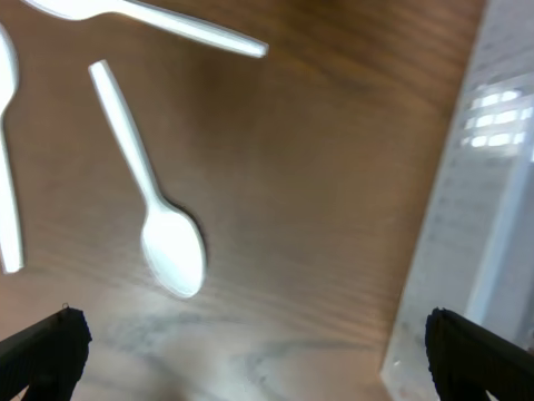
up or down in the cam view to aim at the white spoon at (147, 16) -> Up.
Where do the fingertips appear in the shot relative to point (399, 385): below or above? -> Above.
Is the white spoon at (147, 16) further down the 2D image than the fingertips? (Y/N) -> N.
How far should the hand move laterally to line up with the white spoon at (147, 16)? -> 7.0 cm left.
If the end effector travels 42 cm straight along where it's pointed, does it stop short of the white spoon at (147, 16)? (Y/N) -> N.
